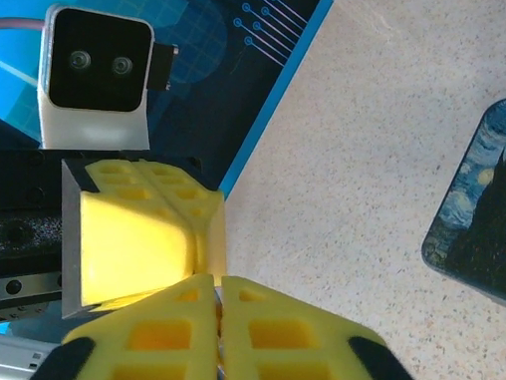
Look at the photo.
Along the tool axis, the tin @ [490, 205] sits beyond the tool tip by 13.2 cm.
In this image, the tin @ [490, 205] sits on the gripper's right.
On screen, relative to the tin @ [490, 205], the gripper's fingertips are lower.
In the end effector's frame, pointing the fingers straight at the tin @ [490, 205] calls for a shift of 16.9 cm right and 6.4 cm down.
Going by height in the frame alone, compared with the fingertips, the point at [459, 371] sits lower.
